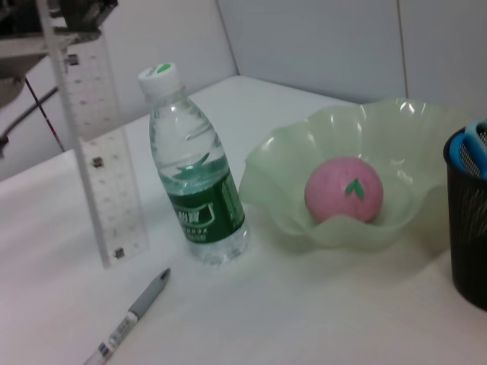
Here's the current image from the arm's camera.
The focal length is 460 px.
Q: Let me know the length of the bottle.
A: 18.2 centimeters.
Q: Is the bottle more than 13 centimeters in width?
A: No.
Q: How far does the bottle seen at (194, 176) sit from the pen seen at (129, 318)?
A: 12.9 centimeters.
